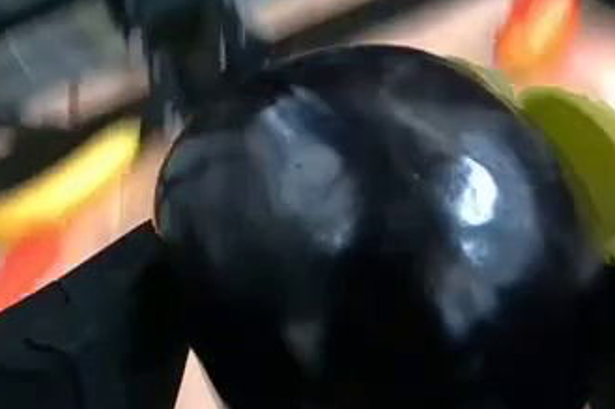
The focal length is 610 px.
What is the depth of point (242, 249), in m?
0.072
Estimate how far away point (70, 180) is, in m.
0.557
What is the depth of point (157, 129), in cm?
61.4
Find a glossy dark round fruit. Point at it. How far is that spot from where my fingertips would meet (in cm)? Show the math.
Where the fingertips would meet: pixel (374, 224), depth ≈ 10.9 cm
Glossy dark round fruit: pixel (371, 225), depth ≈ 6.9 cm
Ahead = object depth − fingertip depth = 6.9 − 10.9 = -4.0 cm
Right of the fingertips ≈ -0.4 cm
Down from the fingertips ≈ -0.7 cm
Total distance = √(ahead² + right² + down²) = √((-4.0)² + (-0.4)² + (-0.7)²) = 4.1 cm
